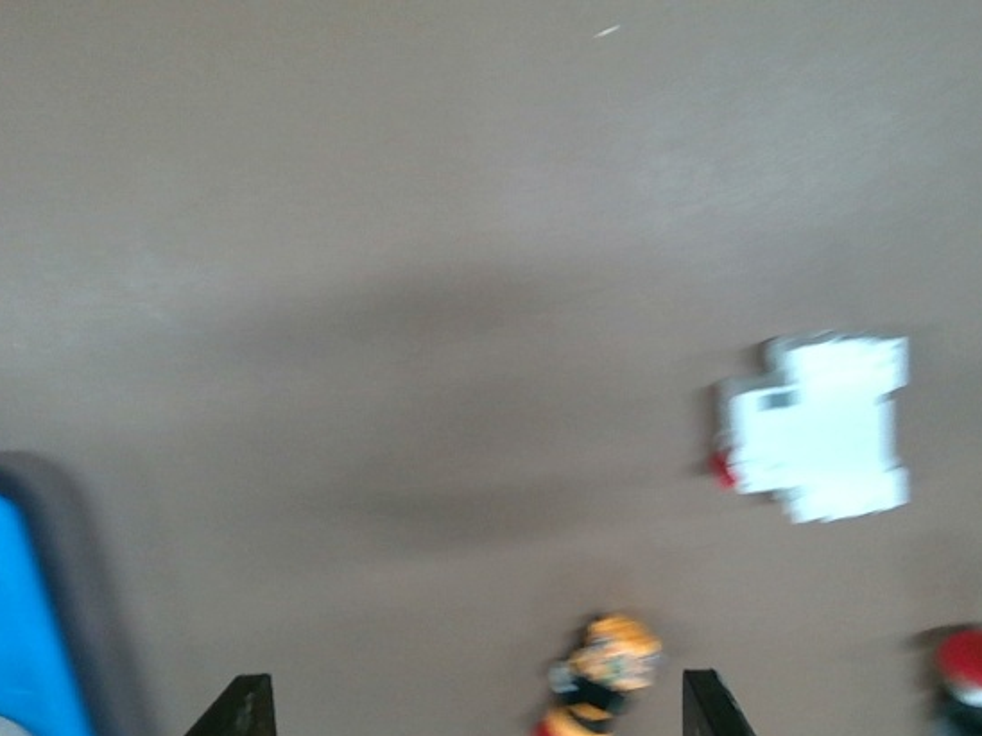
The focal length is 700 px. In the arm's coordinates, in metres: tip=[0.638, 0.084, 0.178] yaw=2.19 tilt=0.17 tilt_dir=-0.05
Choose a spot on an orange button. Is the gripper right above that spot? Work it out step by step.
Orange button: at (595, 708)
Where the gripper would land: (536, 463)
Gap right in the image ≈ 0.030 m
Gap up in the image ≈ -0.117 m
Image right, in the arm's axes = (cos(yaw), sin(yaw)) = (cos(2.19), sin(2.19)) = (-0.580, 0.814)
Image up, in the arm's axes = (-sin(yaw), cos(yaw)) = (-0.814, -0.580)
Move = gap right · image right + gap up · image up = 0.030 · (-0.580, 0.814) + (-0.117) · (-0.814, -0.580) = (0.078, 0.092) m
Target = tip + move = (0.638, 0.084) + (0.078, 0.092) = (0.716, 0.176) m
Length of the move = √(0.078² + 0.092²) = 0.121 m
Lined up (within 0.02 m)? 0.121 ≥ 0.02, so no
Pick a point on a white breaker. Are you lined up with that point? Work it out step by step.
White breaker: at (814, 430)
Where the gripper would land: (536, 463)
Gap right in the image ≈ 0.120 m
Gap up in the image ≈ 0.027 m
Image right, in the arm's axes = (cos(yaw), sin(yaw)) = (cos(2.19), sin(2.19)) = (-0.580, 0.814)
Image up, in the arm's axes = (-sin(yaw), cos(yaw)) = (-0.814, -0.580)
Move = gap right · image right + gap up · image up = 0.120 · (-0.580, 0.814) + 0.027 · (-0.814, -0.580) = (-0.092, 0.082) m
Target = tip + move = (0.638, 0.084) + (-0.092, 0.082) = (0.546, 0.166) m
Length of the move = √((-0.092)² + 0.082²) = 0.123 m
Lined up (within 0.02 m)? 0.123 ≥ 0.02, so no
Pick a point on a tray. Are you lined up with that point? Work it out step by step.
Tray: at (2, 607)
Where the gripper would land: (536, 463)
Gap right in the image ≈ -0.298 m
Gap up in the image ≈ -0.087 m
Image right, in the arm's axes = (cos(yaw), sin(yaw)) = (cos(2.19), sin(2.19)) = (-0.580, 0.814)
Image up, in the arm's axes = (-sin(yaw), cos(yaw)) = (-0.814, -0.580)
Move = gap right · image right + gap up · image up = -0.298 · (-0.580, 0.814) + (-0.087) · (-0.814, -0.580) = (0.244, -0.192) m
Target = tip + move = (0.638, 0.084) + (0.244, -0.192) = (0.882, -0.108) m
Length of the move = √(0.244² + (-0.192)²) = 0.310 m
Lined up (within 0.02 m)? 0.310 ≥ 0.02, so no
